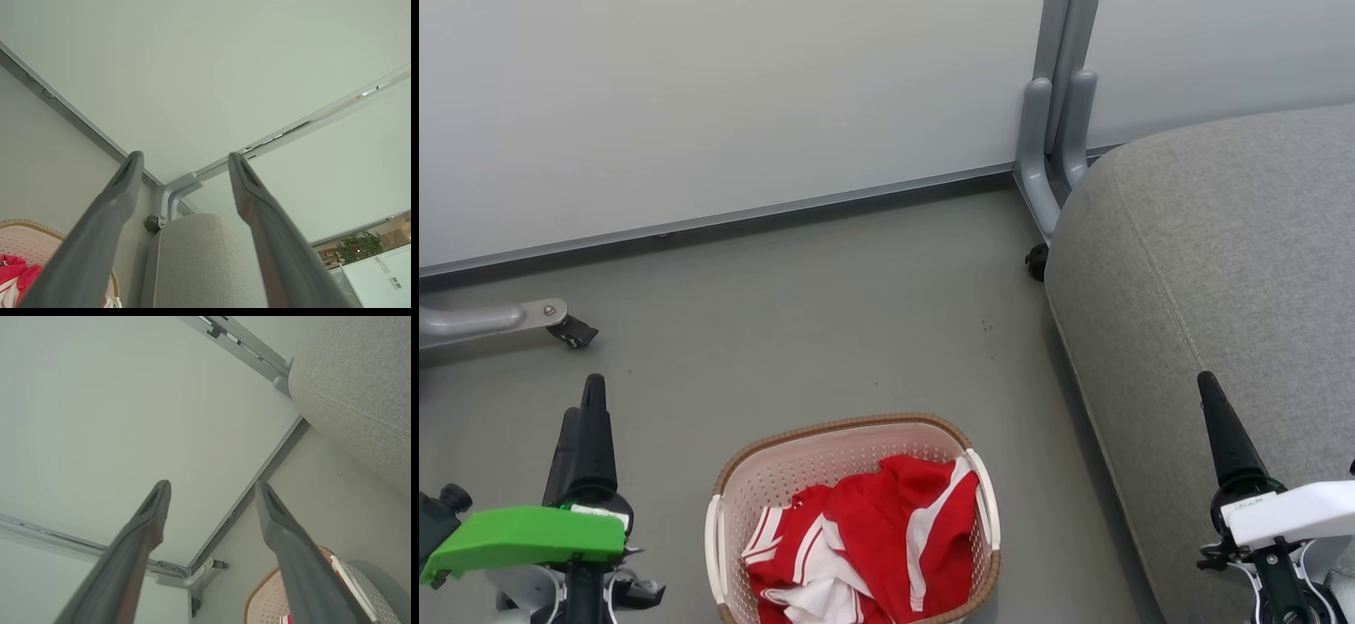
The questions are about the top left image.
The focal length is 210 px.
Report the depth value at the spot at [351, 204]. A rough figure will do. 120 cm
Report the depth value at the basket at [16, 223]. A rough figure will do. 31 cm
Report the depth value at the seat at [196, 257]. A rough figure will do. 59 cm
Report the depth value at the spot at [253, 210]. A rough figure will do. 8 cm
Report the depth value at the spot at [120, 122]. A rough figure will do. 71 cm
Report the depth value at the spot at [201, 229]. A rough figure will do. 66 cm
